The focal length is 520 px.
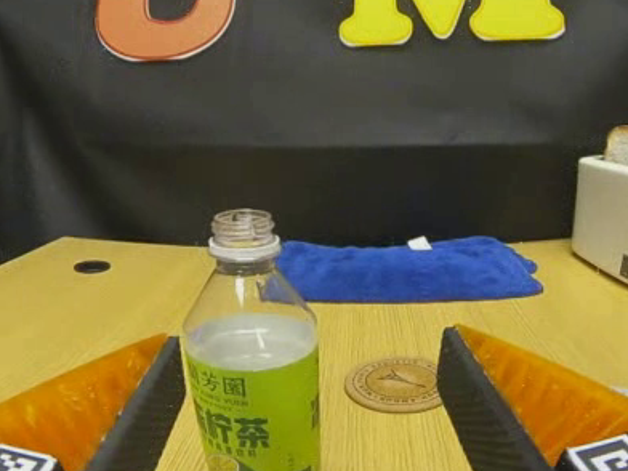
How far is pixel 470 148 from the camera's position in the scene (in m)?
0.673

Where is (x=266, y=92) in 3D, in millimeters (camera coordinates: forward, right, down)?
(702, -69, -233)

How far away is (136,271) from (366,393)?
39.9 cm

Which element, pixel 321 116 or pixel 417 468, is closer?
pixel 417 468

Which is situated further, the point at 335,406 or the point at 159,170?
the point at 159,170

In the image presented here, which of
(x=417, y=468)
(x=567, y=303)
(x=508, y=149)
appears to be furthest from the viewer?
(x=508, y=149)

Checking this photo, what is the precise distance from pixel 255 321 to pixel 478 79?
0.589 m

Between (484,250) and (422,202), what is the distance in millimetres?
125

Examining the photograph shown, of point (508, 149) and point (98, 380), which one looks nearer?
point (98, 380)

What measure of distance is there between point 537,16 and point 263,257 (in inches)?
25.05

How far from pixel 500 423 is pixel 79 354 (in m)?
0.427

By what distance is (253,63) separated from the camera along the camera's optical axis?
2.282ft

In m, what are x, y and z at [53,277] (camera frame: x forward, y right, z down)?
(0.618, -0.344, 0.080)

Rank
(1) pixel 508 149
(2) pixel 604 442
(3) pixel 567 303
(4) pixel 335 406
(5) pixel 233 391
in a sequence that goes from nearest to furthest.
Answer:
(2) pixel 604 442 < (5) pixel 233 391 < (4) pixel 335 406 < (3) pixel 567 303 < (1) pixel 508 149

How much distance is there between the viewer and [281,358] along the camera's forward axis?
193mm

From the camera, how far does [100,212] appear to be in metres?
0.822

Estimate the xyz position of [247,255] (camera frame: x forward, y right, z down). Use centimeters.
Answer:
(19.5, -2.5, 0.9)

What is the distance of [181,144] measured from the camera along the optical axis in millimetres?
739

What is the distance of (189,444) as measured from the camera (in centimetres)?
32.2

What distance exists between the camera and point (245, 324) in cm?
19.3

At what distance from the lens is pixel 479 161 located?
68.1 centimetres

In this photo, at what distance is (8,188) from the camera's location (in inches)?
30.75

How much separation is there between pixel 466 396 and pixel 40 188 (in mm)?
868
